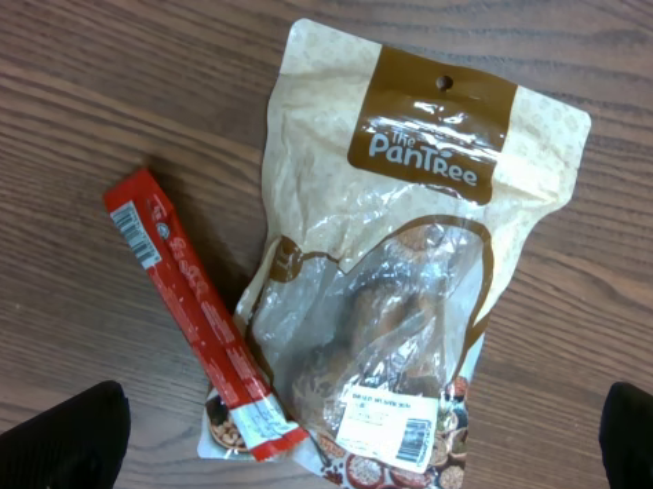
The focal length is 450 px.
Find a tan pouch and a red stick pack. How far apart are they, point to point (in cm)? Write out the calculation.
Tan pouch: pixel (401, 276), depth ≈ 21.5 cm
Red stick pack: pixel (192, 310), depth ≈ 21.8 cm
Gap across the image ≈ 10.3 cm
Depth gap = 21.8 − 21.5 = 0.3 cm
Straight-line distance = √(gap across the image² + depth gap²) = √(10.3² + 0.3²) = 10.3 cm
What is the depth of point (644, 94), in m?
0.233
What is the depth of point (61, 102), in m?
0.210
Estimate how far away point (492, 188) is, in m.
0.212
